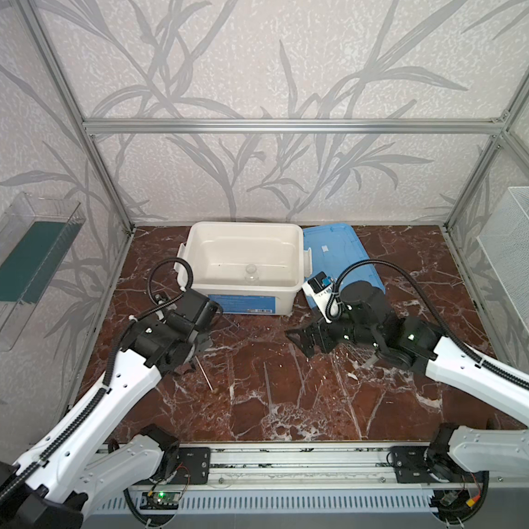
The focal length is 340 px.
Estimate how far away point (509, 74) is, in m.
0.879
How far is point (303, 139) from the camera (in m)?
1.027
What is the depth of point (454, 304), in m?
1.033
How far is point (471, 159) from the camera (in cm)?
108.0
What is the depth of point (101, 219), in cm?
111.6
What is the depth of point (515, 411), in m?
0.456
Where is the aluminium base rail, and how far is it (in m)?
(364, 467), 0.786 m
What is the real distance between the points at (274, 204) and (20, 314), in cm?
81.5
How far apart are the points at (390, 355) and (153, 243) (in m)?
0.908
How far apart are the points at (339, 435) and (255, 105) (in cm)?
87.9
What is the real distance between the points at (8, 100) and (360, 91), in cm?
83.5
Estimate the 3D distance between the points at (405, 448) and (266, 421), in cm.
32.3
